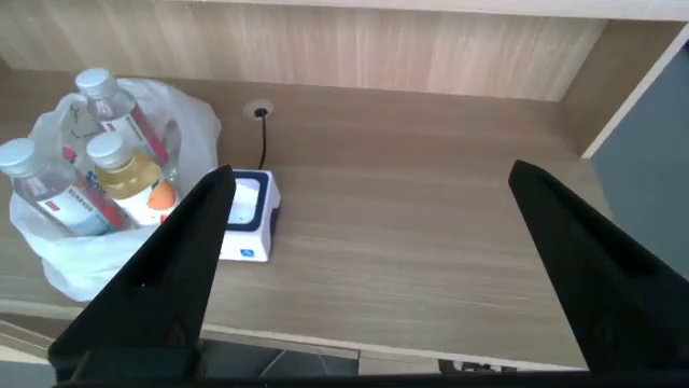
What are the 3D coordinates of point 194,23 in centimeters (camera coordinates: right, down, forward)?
(-25.6, -29.1, 59.4)

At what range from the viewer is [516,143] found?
23.04 inches

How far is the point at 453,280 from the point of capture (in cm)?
45.9

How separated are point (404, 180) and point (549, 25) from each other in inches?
12.91

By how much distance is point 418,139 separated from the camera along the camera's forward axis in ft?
1.906

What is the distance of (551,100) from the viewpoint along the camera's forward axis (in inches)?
25.14

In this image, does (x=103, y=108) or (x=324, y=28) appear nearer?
(x=103, y=108)

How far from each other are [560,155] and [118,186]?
0.642 meters

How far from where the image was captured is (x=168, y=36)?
616 millimetres

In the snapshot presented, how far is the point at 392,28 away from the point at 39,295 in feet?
2.004

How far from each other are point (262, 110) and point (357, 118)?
17.4 centimetres

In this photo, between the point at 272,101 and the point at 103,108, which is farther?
the point at 272,101

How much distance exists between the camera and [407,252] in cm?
47.7

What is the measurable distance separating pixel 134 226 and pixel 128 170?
0.102 meters

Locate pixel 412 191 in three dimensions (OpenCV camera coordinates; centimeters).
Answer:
(10.4, -0.3, 53.4)

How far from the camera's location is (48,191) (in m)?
0.366

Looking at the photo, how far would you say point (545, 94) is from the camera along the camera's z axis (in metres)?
0.627

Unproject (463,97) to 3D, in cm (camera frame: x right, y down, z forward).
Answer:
(21.5, -17.3, 63.3)

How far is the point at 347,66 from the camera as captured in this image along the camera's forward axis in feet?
2.057

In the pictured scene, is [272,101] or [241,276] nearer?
[241,276]

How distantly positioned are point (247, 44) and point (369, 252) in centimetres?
42.6
